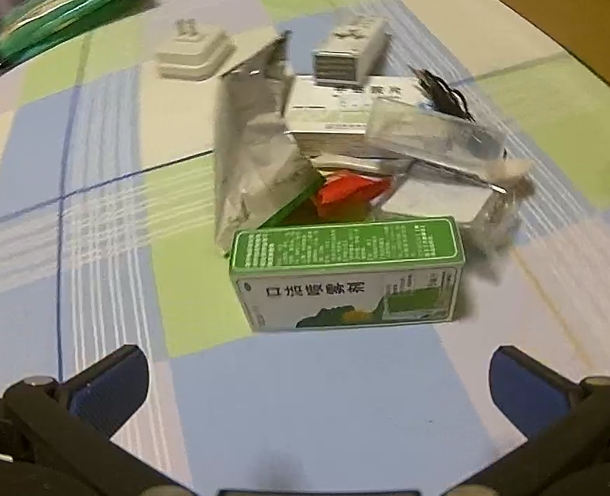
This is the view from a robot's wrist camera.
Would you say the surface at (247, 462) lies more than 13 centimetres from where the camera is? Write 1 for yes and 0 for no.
1
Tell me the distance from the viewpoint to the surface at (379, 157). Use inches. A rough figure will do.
About 14 inches from the camera.
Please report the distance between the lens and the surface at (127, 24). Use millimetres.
Close to 570 millimetres.
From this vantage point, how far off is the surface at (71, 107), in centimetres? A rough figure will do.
The surface at (71, 107) sits about 47 centimetres away.
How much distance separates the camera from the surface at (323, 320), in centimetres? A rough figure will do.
Somewhere near 29 centimetres.
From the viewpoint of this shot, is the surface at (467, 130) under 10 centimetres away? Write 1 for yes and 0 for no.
0
